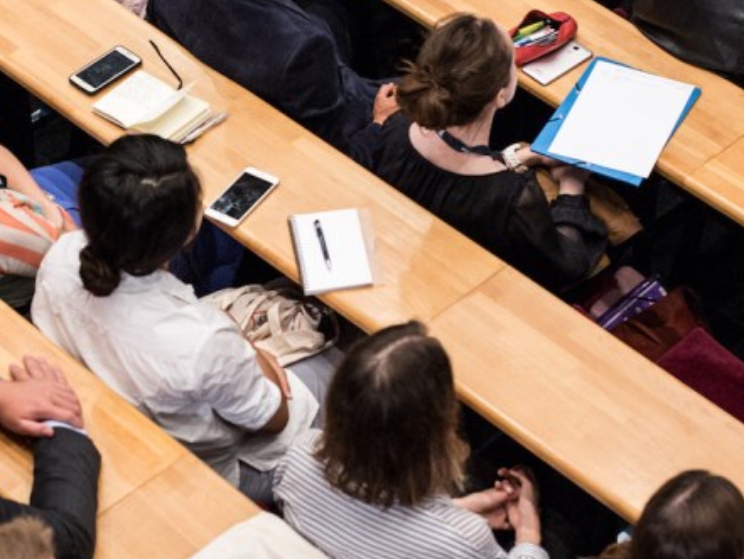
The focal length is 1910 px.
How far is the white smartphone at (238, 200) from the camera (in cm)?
486.7
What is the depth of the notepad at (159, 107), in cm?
507.0
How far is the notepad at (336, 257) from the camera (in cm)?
471.1
